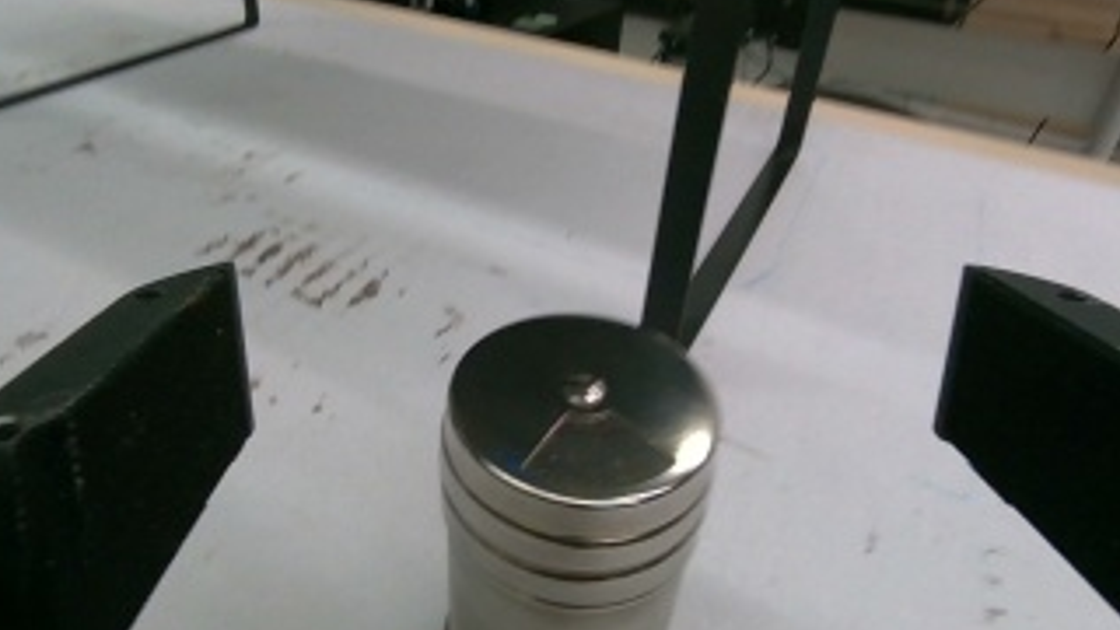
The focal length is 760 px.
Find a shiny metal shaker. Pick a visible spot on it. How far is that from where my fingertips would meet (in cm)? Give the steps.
Where the fingertips would meet: pixel (581, 294), depth ≈ 11.2 cm
Shiny metal shaker: pixel (579, 418), depth ≈ 10.9 cm
Forward = object depth − fingertip depth = 10.9 − 11.2 = -0.3 cm
Right of the fingertips ≈ -0.1 cm
Down from the fingertips ≈ 1.8 cm
Straight-line distance = √(forward² + right² + down²) = √((-0.3)² + (-0.1)² + 1.8²) = 1.8 cm
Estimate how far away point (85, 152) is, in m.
0.34
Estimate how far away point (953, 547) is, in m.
0.19
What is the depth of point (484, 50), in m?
0.49
